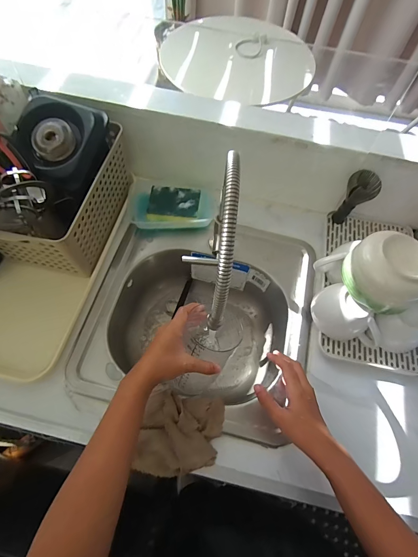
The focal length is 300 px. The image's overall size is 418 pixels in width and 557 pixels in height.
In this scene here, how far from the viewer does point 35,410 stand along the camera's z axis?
1.492 ft

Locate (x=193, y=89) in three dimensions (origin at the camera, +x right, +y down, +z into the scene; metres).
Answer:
(-0.051, -0.635, 1.023)

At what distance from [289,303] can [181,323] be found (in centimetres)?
21.9

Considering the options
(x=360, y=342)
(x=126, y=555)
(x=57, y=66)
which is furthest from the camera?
(x=57, y=66)

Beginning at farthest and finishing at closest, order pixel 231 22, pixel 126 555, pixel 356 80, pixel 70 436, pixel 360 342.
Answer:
1. pixel 356 80
2. pixel 231 22
3. pixel 126 555
4. pixel 360 342
5. pixel 70 436

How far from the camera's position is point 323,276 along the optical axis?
55.8cm

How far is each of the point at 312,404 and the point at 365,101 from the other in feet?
6.308

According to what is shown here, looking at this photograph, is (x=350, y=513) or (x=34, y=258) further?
(x=34, y=258)

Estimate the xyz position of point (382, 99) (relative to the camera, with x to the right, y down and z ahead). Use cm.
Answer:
(95.9, -99.1, 168.1)

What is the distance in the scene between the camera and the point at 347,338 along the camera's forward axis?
0.507 m

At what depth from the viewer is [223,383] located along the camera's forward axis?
60.1cm

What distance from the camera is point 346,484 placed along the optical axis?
33.5 centimetres

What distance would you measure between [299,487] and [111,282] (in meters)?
0.435

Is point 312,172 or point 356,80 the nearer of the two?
point 312,172

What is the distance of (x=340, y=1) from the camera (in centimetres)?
140.9

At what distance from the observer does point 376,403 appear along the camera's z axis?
1.557ft

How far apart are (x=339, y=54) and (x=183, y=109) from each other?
154.3cm

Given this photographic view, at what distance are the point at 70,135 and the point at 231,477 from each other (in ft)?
1.869

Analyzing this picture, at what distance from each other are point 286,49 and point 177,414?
1.262 metres

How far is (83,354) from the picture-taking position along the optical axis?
1.627 ft

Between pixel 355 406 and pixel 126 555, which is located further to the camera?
pixel 126 555

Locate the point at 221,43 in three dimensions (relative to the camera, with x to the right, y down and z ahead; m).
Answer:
(0.045, -0.872, 1.131)

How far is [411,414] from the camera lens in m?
0.471
